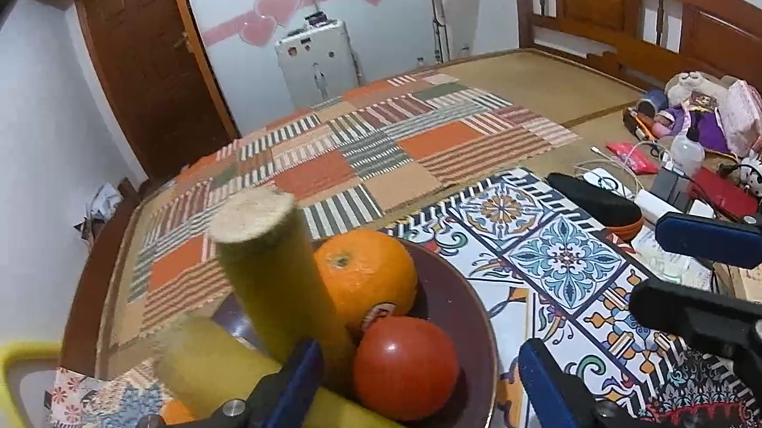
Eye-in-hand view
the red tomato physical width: 4.3 cm
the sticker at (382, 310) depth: 15.3 cm
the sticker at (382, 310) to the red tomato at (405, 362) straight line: 3.7 cm
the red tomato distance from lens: 12.3 cm
